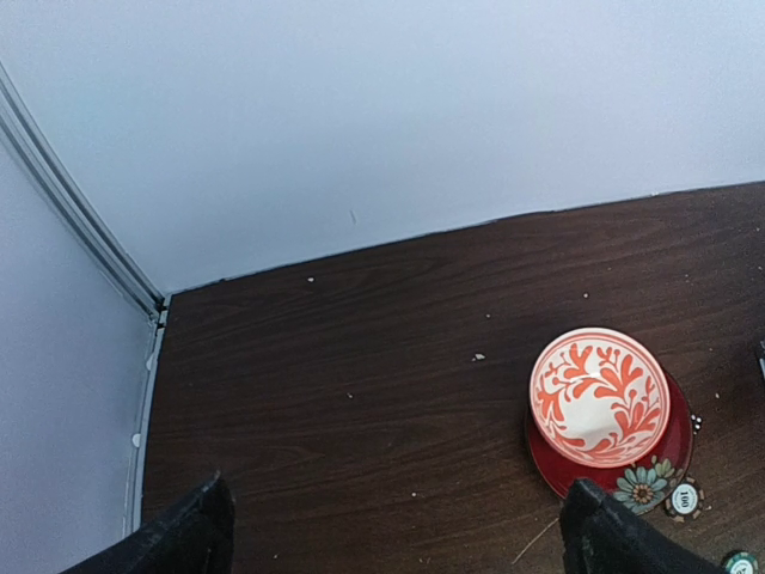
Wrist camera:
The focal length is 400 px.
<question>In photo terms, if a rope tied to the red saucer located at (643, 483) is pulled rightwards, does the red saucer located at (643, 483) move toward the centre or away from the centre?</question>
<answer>Away from the centre</answer>
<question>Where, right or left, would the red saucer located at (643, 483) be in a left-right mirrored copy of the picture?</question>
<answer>Left</answer>
